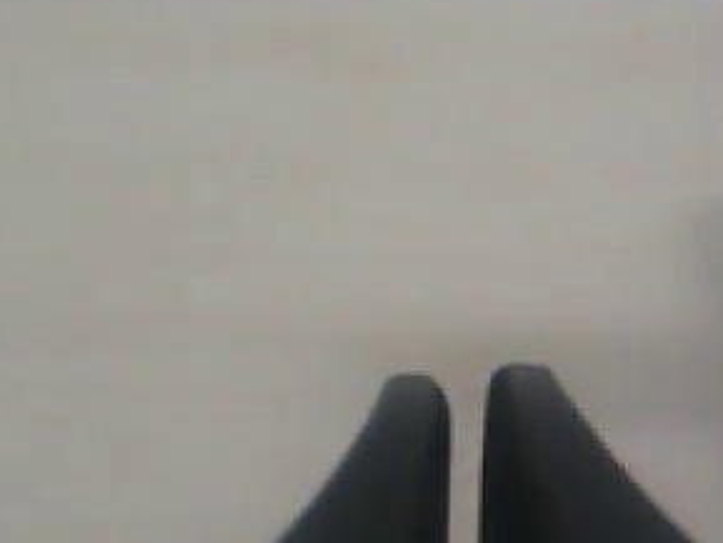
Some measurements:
In this picture, how far from the camera is the surface at (348, 136)? [m] Tell me briefly.
Answer: 0.543 m or so.
Which of the surface at (193, 324) and the surface at (589, 11) is at the front, depth-wise? Tell me briefly.
Answer: The surface at (193, 324), it seems.
The surface at (61, 3) is how far from the camera? [m] Tell me briefly.
Answer: Looks like 0.668 m.
The surface at (634, 396) or the surface at (704, 211): which one is farther away from the camera? Answer in a sentence.
Answer: The surface at (704, 211) lies farther out.
i need the depth for the surface at (161, 309)
[m] Tell me briefly.
Answer: Somewhere near 0.447 m.
Based on this photo, what's the distance between the surface at (61, 3) and the surface at (348, 136)? [m] Tell me briefly.
Answer: approx 0.216 m
